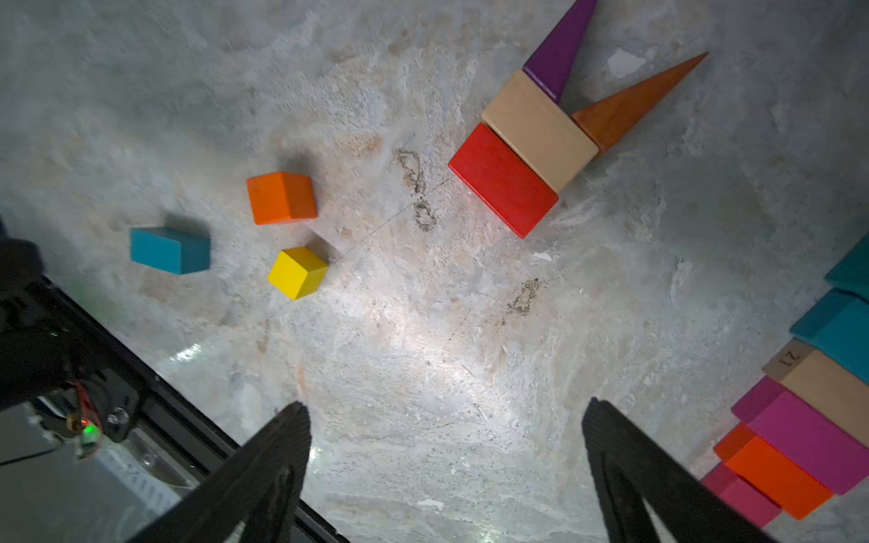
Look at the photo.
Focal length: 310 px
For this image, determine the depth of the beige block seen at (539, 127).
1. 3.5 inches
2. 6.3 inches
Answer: 2
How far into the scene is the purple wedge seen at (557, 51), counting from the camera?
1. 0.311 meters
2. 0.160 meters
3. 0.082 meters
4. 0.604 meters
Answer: 2
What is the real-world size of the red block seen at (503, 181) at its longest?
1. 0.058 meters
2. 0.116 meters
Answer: 1
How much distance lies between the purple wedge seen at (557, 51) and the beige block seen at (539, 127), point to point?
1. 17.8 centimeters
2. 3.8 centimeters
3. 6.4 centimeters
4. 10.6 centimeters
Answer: 2
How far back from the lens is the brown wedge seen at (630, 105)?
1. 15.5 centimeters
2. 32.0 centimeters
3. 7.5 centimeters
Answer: 1
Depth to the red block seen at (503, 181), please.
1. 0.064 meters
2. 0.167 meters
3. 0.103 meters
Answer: 2
